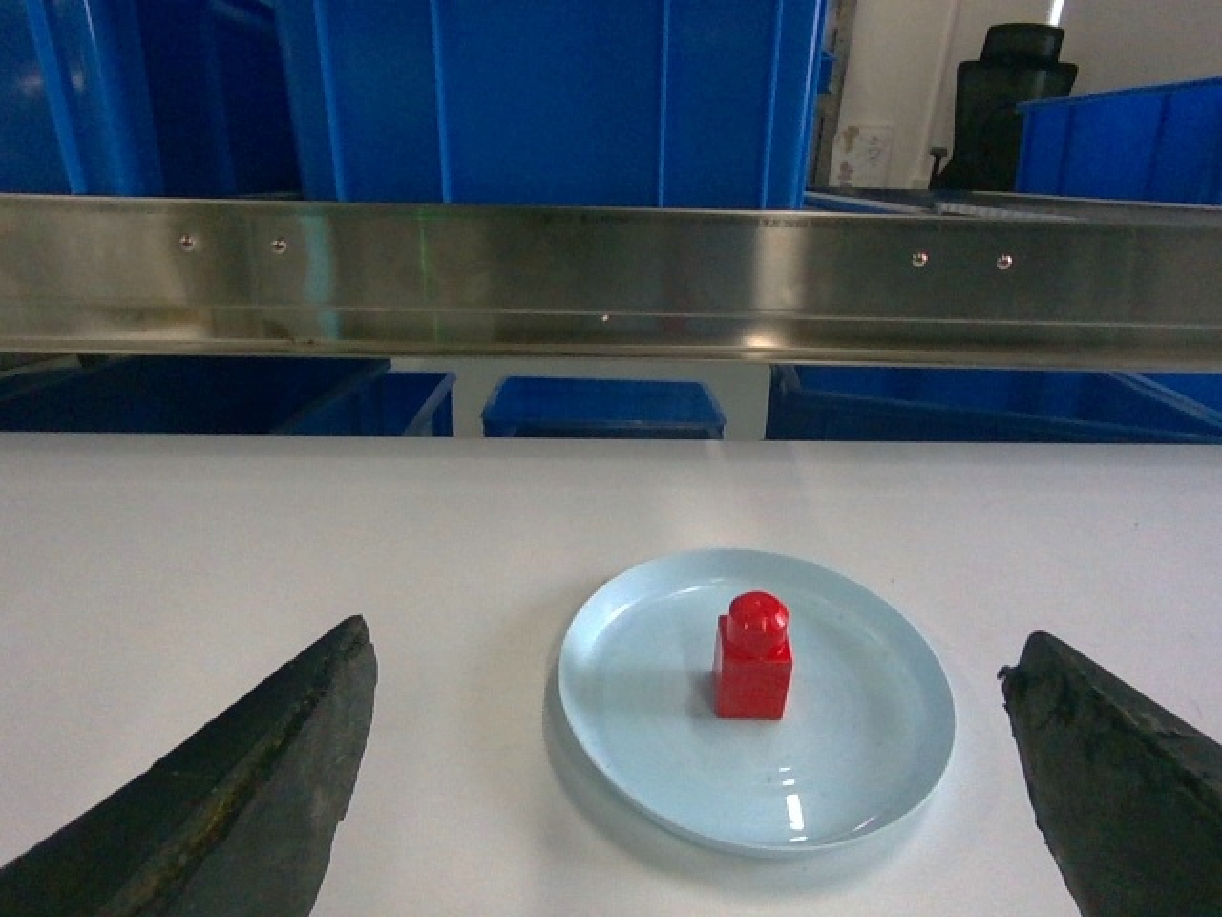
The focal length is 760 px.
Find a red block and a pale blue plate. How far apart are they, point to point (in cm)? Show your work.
Red block: pixel (751, 658), depth: about 33.5 cm
Pale blue plate: pixel (631, 736), depth: about 34.2 cm
Offset across the image: about 6.5 cm
Depth offset = 34.2 - 33.5 = 0.7 cm
Straight-line distance = sqrt(offset across the image^2 + depth offset^2) = sqrt(6.5^2 + 0.7^2) = 6.5 cm
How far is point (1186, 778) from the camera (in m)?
0.072
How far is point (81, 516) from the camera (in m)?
0.483
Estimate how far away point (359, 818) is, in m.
0.308
